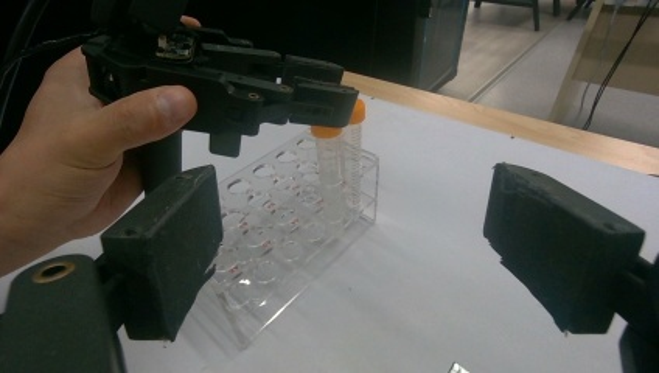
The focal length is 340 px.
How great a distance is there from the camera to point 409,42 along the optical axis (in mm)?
1447

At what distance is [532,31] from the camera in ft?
9.54

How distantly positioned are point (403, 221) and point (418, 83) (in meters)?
1.46

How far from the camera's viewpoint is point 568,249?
73 mm

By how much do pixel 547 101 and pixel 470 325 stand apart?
7.036ft

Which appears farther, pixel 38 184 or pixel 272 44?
pixel 272 44

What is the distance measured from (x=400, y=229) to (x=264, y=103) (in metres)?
0.18

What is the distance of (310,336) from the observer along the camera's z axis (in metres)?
0.23

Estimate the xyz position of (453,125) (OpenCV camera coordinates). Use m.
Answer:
(0.158, -0.079, 0.432)

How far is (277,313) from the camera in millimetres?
244

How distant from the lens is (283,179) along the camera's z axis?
25.7 centimetres

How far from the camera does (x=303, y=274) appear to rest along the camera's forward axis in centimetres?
26.4

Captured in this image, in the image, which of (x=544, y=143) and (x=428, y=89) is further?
(x=428, y=89)

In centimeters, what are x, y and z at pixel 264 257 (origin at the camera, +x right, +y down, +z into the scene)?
(-3.9, 4.3, 20.5)

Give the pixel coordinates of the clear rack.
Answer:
(291, 226)

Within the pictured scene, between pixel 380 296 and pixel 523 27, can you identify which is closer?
pixel 380 296

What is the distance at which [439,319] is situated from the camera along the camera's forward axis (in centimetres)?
23.5

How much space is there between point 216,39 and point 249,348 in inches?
8.01
